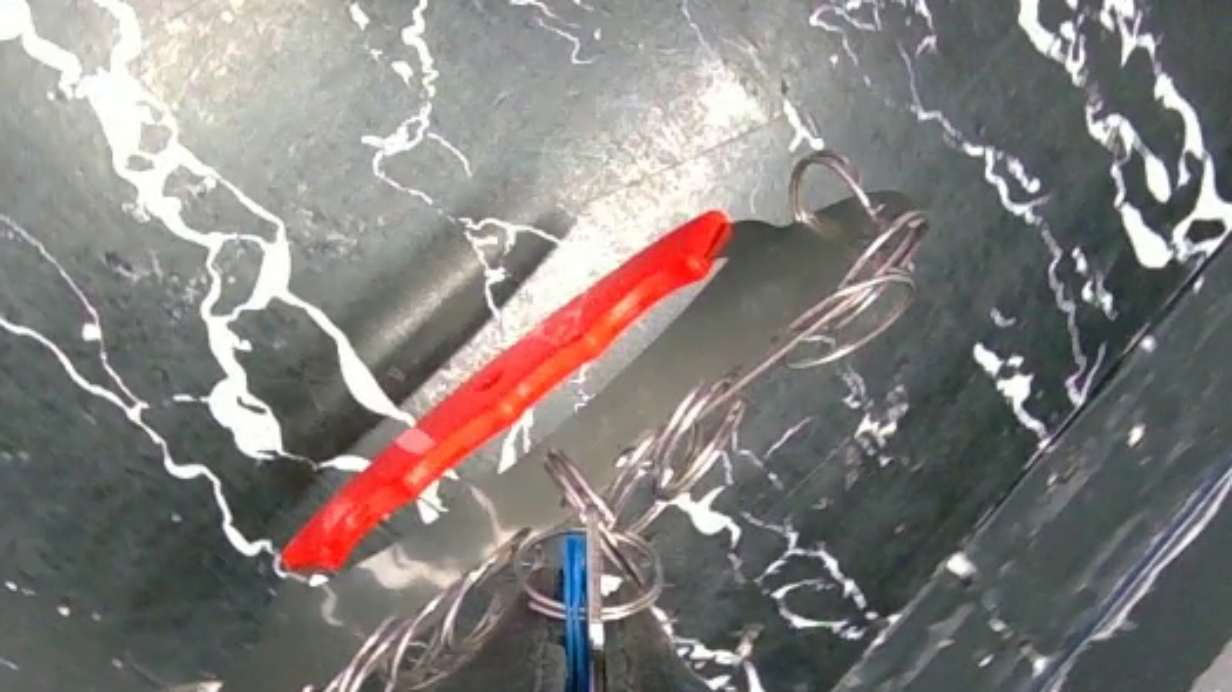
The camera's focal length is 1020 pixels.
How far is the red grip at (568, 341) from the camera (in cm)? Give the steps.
Real span ≈ 14.2 cm
Endpoints: (284, 566), (726, 217)
Span in pixels = √((726 - 284)² + (566 - 217)²) = 563 px
Distance from the camera = focal length × real span / span in pixels = 1020 × 14.2 / 563 = 25.7 cm
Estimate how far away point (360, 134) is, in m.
0.233
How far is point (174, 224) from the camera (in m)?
0.224
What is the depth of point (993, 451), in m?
0.314
